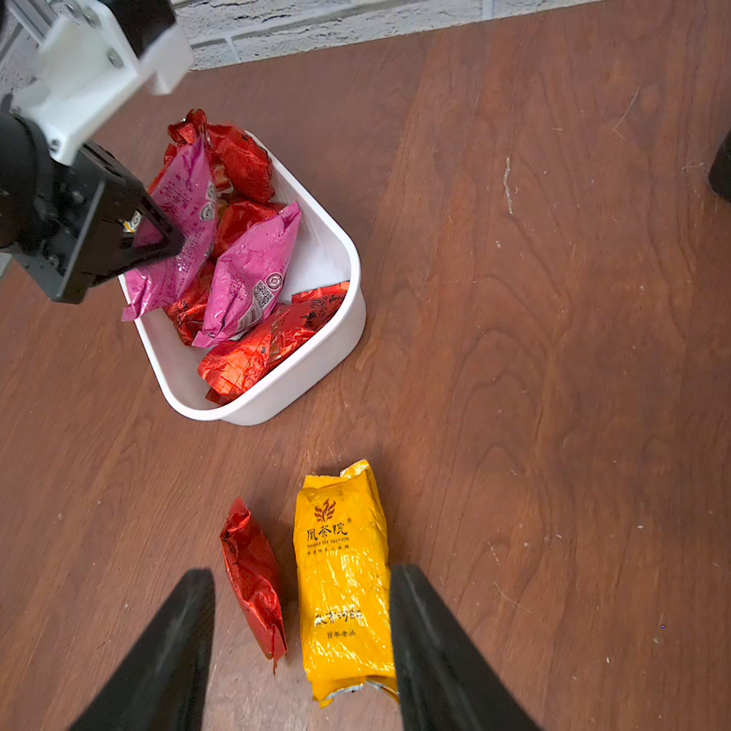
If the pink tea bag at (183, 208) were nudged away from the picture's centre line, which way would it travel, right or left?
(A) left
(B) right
(A) left

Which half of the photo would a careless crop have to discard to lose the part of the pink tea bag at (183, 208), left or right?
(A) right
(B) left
(B) left

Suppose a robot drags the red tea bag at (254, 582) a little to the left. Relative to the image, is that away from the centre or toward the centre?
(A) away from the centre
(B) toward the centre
(A) away from the centre

